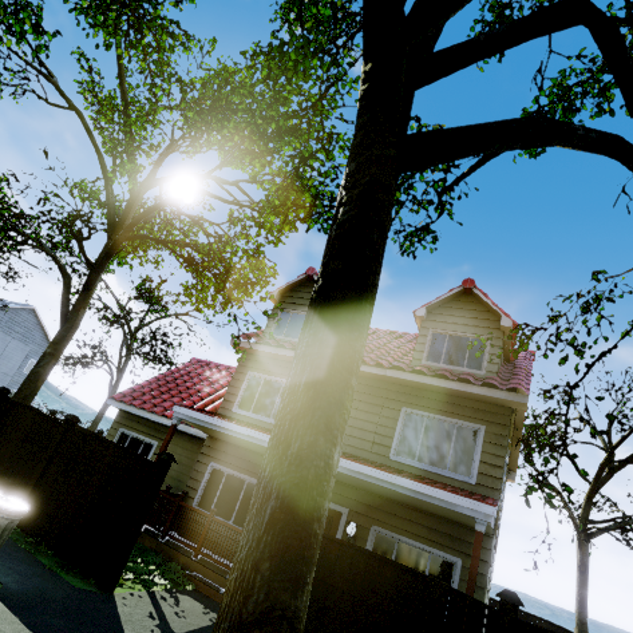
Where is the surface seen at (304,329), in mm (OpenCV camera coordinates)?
(-110, 110, 3464)

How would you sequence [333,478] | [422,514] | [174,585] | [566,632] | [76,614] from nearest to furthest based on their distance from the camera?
[333,478]
[76,614]
[174,585]
[422,514]
[566,632]

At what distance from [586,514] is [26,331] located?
41.6 m

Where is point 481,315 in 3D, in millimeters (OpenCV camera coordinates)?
(4466, -32, 12333)

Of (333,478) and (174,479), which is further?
(174,479)

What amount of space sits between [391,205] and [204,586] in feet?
28.1

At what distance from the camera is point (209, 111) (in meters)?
15.6

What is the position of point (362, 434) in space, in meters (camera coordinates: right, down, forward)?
(1.17, 3.15, 11.66)

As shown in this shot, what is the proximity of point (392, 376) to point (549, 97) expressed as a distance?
728 centimetres

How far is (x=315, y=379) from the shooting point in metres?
3.21

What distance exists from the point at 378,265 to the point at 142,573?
8.07m

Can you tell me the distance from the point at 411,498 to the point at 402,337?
722 cm

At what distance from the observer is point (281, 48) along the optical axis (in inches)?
303

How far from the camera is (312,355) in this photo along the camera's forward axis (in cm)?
329

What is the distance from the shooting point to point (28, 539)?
24.2 ft

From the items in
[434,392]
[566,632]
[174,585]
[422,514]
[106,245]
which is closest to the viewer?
[174,585]

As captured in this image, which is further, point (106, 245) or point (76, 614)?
point (106, 245)

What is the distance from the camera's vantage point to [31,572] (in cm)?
607

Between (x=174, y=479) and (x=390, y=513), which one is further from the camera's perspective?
(x=174, y=479)

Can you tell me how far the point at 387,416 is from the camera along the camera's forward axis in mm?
11707

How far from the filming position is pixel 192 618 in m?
6.93

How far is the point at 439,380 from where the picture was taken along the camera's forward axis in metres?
11.3

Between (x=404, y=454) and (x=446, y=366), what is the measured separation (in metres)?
2.61
